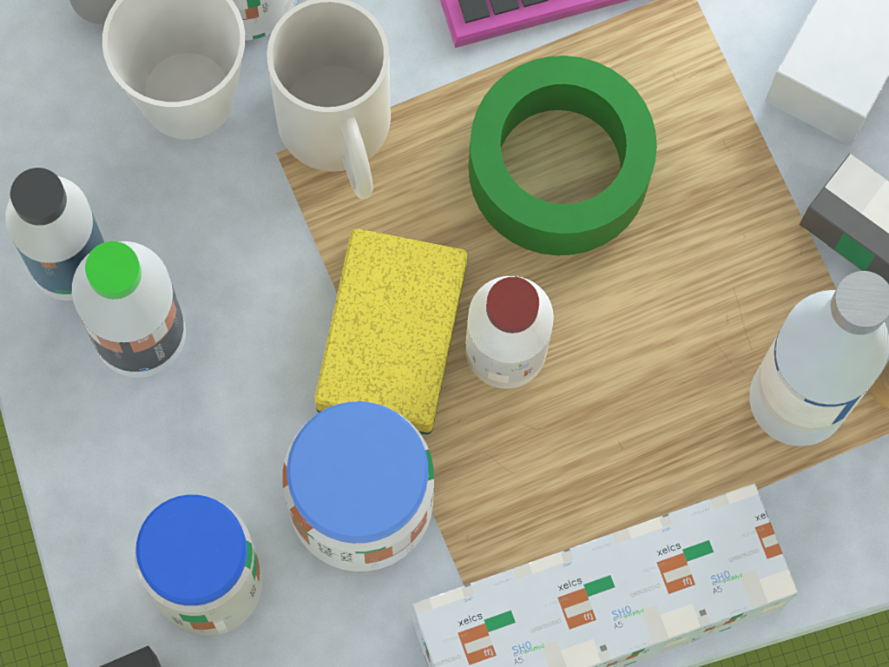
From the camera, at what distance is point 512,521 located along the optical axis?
1.52 meters

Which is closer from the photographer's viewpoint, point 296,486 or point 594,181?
point 296,486

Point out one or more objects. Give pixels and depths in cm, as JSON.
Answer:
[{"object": "cup", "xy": [176, 61], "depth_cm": 158.9}]

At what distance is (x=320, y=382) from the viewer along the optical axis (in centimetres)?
151.2

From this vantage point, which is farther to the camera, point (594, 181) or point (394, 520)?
point (594, 181)

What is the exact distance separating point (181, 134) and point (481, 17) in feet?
0.66

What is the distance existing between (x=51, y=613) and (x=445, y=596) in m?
1.01

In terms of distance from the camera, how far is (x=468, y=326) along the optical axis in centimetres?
148.3

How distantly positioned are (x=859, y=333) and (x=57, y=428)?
0.50m

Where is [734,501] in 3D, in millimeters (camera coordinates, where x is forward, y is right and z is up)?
(1460, 166, -96)

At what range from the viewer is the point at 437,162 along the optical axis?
157.9 centimetres

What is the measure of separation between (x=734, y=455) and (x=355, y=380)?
23.3cm

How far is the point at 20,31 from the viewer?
1.60 metres

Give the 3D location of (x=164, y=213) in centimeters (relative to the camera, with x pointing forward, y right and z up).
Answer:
(156.9, -17.2, 7.4)

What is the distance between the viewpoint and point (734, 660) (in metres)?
2.37

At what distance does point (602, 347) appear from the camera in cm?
155.1

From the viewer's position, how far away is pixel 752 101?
1.59 m
